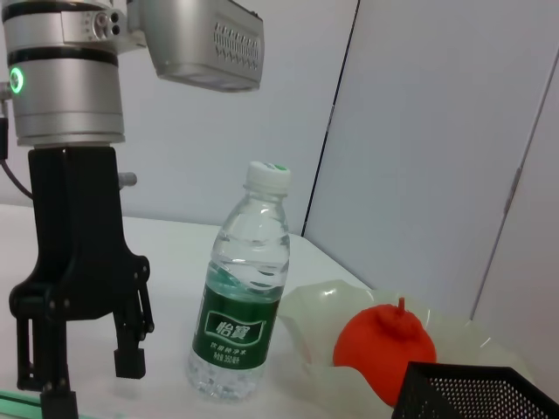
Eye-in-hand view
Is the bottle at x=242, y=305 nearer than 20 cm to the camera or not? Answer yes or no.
no
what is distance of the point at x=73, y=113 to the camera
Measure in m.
about 0.268 m
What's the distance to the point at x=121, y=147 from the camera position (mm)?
about 775 mm
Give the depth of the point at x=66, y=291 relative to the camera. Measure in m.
about 0.274 m
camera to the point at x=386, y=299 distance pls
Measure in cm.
about 55.0 cm
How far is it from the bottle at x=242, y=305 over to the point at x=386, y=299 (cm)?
about 21.9 cm
